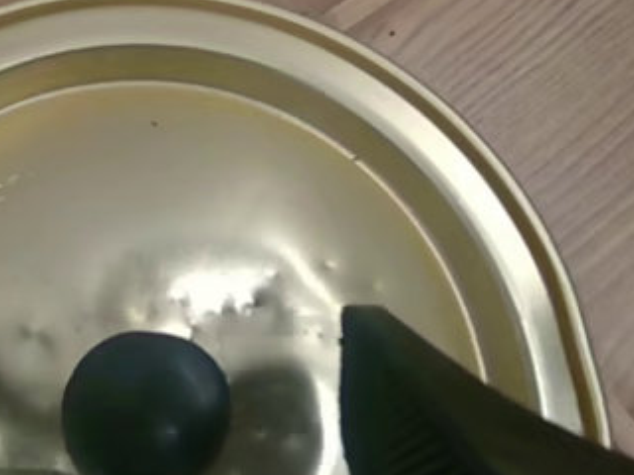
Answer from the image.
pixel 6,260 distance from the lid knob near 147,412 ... 0.05 meters
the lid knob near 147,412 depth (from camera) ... 0.11 meters
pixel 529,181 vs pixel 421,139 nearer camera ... pixel 421,139
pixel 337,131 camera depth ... 0.16 meters
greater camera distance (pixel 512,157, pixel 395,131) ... pixel 512,157
